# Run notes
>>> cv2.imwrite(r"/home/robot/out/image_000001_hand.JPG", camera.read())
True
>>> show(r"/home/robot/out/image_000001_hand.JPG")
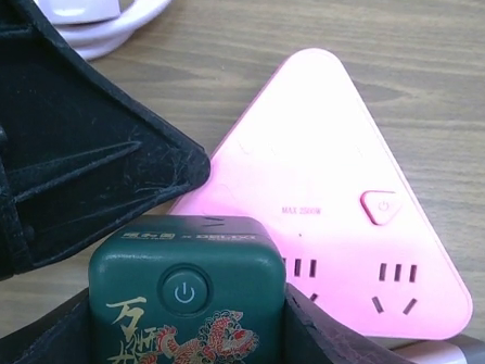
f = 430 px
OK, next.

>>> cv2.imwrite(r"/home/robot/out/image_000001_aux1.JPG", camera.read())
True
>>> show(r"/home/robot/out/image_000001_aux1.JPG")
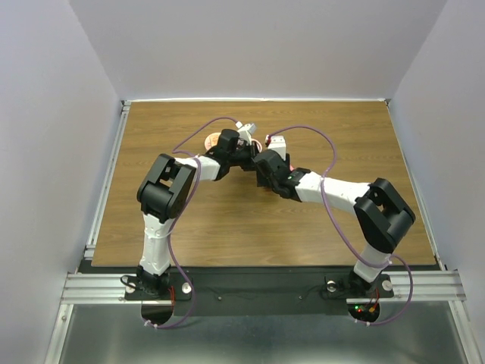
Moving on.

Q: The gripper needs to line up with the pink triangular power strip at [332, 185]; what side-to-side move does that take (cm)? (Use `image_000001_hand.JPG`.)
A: 5.5 to the right
